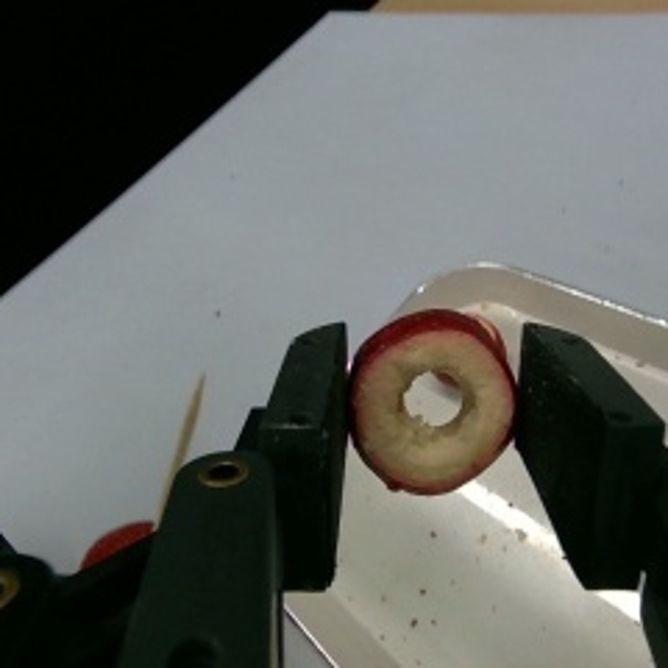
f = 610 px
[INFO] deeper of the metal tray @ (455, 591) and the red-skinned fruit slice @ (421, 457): The metal tray.
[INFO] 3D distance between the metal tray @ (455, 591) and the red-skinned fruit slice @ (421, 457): 12.6 cm.
